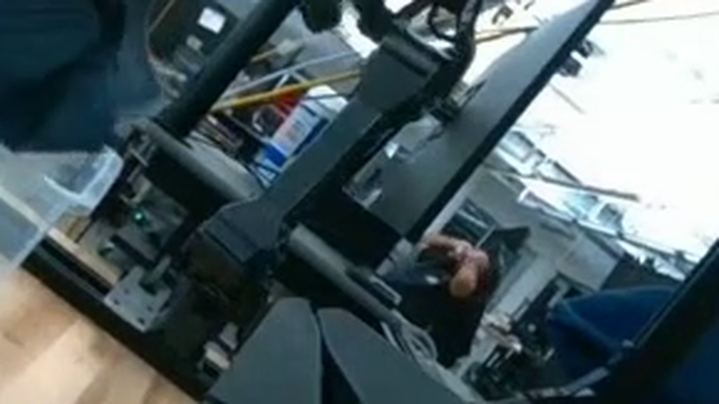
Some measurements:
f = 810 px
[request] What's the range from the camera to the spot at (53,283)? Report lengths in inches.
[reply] 27.4
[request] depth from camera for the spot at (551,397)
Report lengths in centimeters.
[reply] 81.0
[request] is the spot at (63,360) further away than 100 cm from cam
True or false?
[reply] False
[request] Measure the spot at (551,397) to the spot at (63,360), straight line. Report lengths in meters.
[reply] 0.468
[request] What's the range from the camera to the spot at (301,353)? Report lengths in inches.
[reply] 3.5
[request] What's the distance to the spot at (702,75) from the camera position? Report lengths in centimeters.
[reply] 362.4
